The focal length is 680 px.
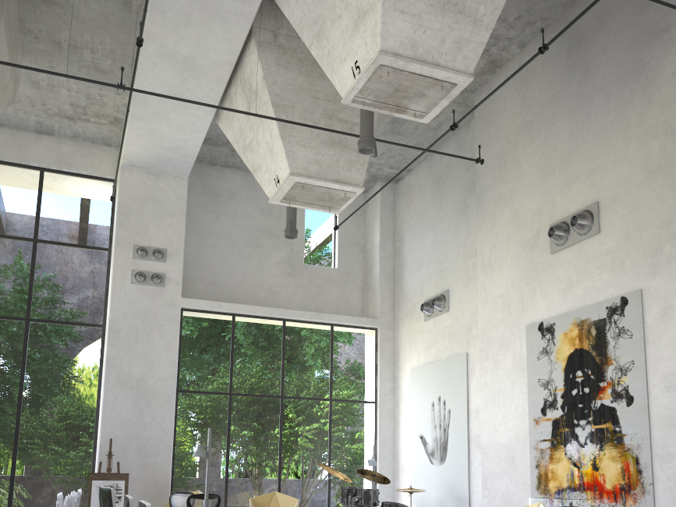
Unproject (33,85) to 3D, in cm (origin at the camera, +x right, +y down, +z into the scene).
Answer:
(-568, -308, 1346)

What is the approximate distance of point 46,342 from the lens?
1107 inches

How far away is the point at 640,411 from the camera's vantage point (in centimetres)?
821

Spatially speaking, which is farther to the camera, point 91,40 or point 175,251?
point 175,251

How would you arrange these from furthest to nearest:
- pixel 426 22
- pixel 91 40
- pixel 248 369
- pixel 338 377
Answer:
pixel 338 377, pixel 248 369, pixel 91 40, pixel 426 22

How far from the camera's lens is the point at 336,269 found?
16.9m

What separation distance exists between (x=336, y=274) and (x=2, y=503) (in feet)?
45.2

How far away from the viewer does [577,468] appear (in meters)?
9.04

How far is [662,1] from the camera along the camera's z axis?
25.4ft

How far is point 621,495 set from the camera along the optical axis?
324 inches

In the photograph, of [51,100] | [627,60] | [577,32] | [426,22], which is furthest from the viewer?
[51,100]

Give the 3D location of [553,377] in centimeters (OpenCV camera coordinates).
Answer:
(316, 181, 982)

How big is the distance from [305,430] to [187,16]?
24.5 meters

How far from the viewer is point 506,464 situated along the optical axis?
10.6 meters

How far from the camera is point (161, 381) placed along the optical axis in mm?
13786

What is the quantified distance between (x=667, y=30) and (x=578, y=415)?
5.03 m

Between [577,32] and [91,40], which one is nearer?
[577,32]

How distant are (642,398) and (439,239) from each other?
7036 millimetres

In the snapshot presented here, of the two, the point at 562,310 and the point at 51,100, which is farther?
the point at 51,100

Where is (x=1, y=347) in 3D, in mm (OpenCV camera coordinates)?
(-12388, 3462, 25186)

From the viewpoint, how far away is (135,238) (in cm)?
1448

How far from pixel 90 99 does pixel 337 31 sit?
23.5 feet

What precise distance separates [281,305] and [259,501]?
4778 mm
